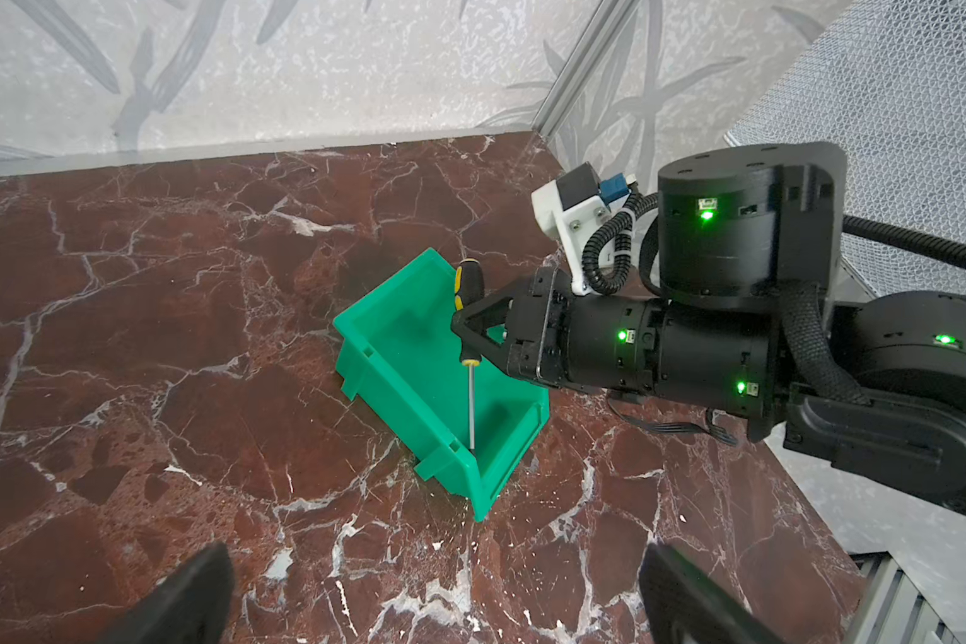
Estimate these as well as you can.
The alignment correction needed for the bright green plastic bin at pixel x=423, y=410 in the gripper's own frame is 0.006 metres to the left and 0.104 metres down.
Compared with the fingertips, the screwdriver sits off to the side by 0.031 metres to the right.
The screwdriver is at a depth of 0.346 metres.
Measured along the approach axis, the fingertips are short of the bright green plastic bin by 0.198 metres.
